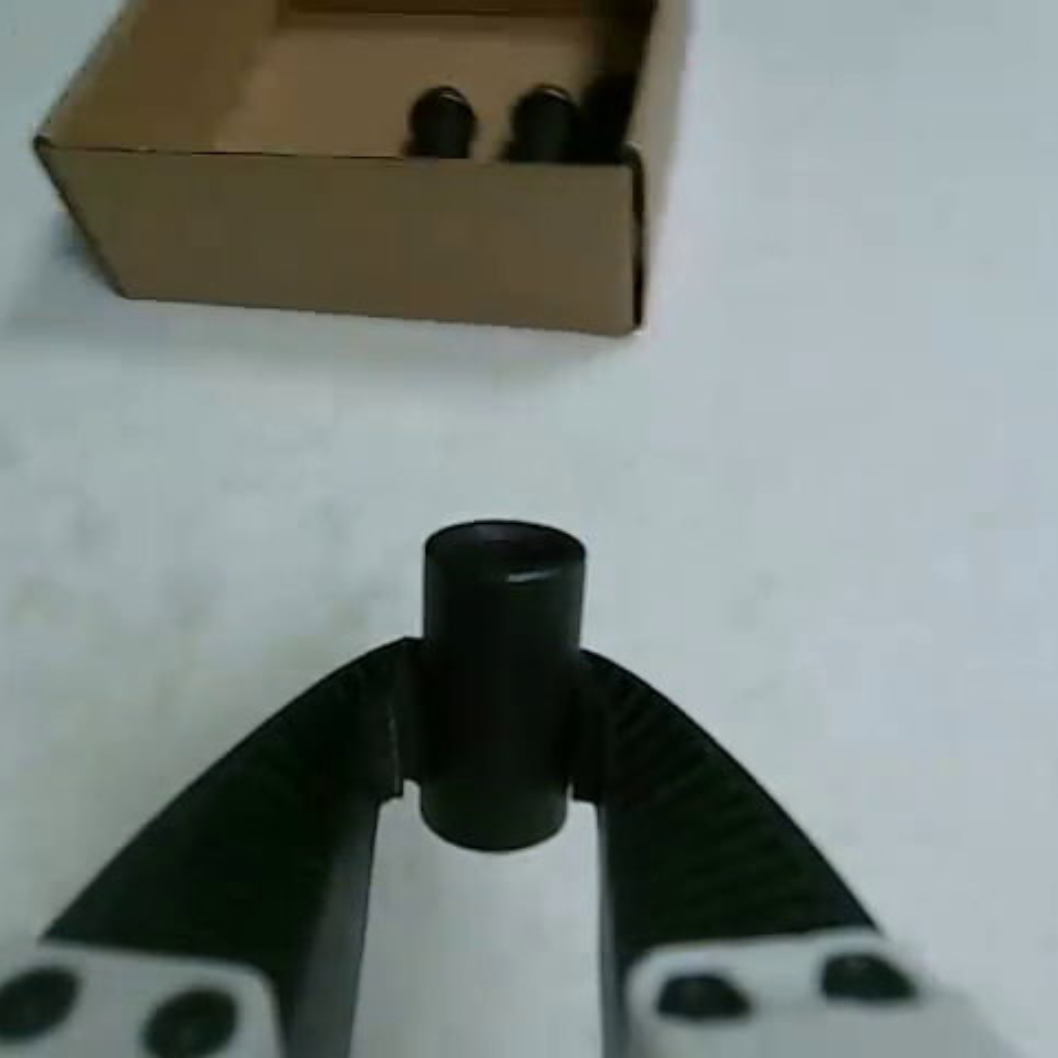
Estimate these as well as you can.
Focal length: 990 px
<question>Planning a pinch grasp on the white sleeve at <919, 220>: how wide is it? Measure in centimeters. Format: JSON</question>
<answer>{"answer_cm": null}</answer>
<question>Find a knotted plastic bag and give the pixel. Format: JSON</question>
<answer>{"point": null}</answer>
